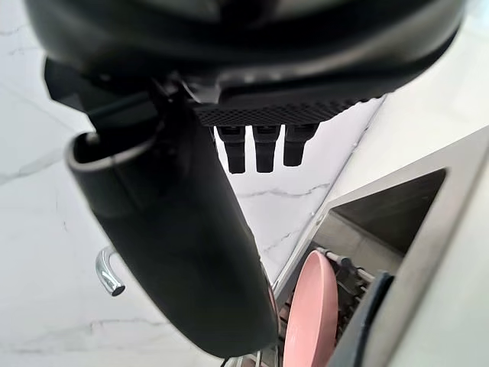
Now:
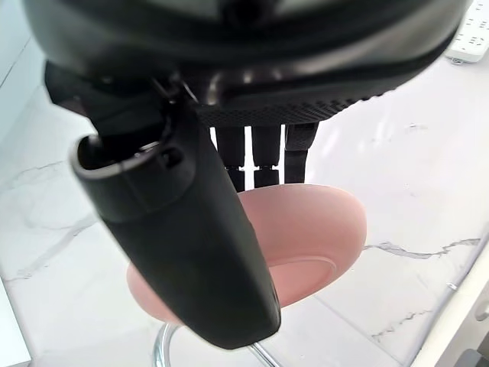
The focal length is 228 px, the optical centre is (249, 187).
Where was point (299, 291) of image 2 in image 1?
hidden
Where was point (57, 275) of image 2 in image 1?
out of view
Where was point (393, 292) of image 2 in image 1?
[278, 221]
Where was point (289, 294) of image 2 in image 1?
hidden
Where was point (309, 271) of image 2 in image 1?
hidden
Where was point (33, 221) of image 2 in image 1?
out of view
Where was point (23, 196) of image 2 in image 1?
out of view
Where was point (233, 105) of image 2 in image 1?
on the gripper
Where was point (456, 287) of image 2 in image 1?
[314, 214]
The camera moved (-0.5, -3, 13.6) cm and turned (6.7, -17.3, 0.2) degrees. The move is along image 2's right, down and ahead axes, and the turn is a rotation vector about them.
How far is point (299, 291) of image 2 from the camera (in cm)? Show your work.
Same point in image 1: hidden, so can't triangulate
Depth by eye ≈ 15.6 cm
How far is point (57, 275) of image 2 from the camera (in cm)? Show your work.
Same point in image 1: out of view, so can't triangulate
Depth by eye ≈ 78.0 cm
